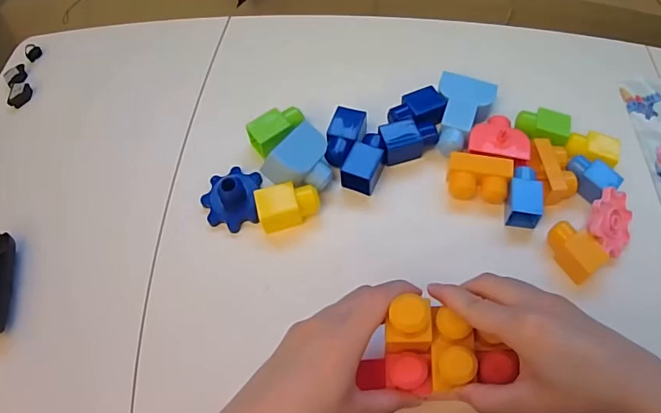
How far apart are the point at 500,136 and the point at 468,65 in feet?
0.42

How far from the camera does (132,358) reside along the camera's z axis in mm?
404

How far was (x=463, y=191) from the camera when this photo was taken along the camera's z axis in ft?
1.47

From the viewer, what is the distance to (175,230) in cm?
46.4

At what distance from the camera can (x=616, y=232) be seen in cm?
40.1

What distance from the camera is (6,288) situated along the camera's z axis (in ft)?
1.40

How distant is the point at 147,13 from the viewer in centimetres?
118.9

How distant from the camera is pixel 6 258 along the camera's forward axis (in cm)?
43.8

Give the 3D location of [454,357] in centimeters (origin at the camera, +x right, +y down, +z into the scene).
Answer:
(7.8, 10.0, 29.8)

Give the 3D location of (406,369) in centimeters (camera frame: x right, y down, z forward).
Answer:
(5.0, 11.4, 32.0)

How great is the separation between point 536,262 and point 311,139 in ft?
0.81

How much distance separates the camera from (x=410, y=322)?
0.30 m

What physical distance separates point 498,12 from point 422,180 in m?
0.98

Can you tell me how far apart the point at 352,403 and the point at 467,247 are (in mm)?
205

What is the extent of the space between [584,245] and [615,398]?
0.621 feet

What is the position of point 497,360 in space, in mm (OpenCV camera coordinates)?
(112, 108, 308)

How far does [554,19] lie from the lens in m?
1.20
